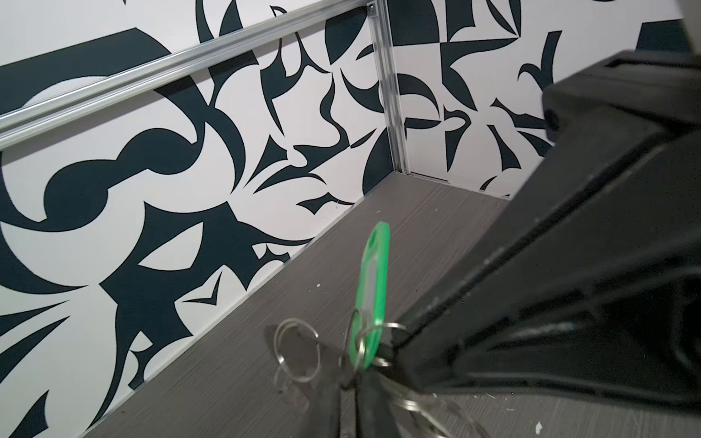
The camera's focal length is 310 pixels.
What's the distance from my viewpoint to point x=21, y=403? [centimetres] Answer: around 44.6 cm
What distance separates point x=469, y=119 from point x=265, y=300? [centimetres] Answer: around 57.9 cm
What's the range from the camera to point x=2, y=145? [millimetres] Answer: around 342 mm
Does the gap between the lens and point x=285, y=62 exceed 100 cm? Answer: no
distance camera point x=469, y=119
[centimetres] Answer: around 70.1 cm
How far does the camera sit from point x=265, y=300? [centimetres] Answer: around 61.2 cm
